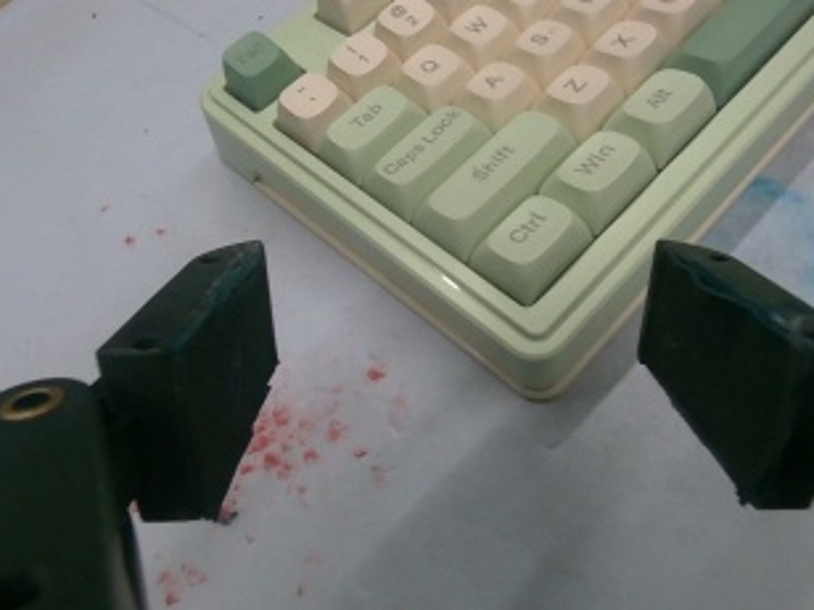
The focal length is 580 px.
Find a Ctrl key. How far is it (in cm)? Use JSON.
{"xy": [537, 241], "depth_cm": 12.2}
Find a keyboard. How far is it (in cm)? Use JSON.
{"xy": [495, 138], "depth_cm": 13.9}
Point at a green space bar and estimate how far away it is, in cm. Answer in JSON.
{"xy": [725, 51], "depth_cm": 13.6}
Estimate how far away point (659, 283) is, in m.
0.101
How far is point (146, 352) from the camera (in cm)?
7.1
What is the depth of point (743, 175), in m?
0.141
